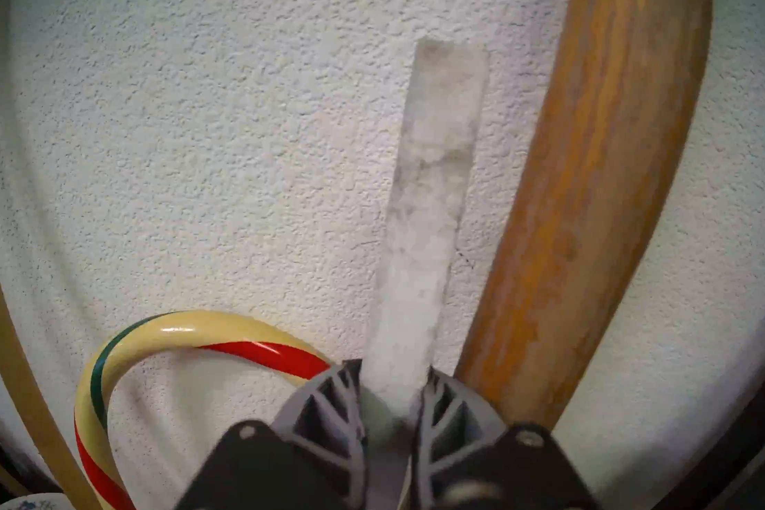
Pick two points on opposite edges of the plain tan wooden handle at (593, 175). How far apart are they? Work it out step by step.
True size ≈ 3.1 cm
Endpoints: (528, 156), (665, 196)
Size in the image = sqrt((665 - 528)^2 + (196 - 156)^2) = 143 px
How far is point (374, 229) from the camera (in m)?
0.16
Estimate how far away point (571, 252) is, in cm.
7.1
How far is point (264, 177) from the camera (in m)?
0.15
